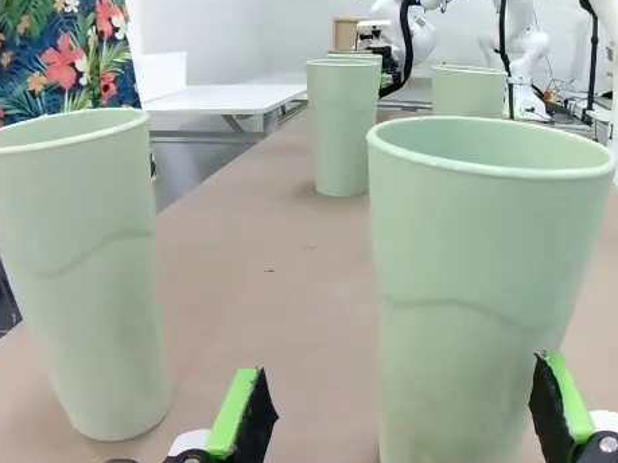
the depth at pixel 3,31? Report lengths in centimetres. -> 59.0 centimetres
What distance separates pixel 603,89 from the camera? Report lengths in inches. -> 108.9 inches
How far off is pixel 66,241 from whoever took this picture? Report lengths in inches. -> 7.2 inches
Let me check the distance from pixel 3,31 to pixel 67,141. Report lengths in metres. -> 0.621 metres
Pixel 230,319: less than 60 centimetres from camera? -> Yes
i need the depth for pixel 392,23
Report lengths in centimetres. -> 105.6 centimetres
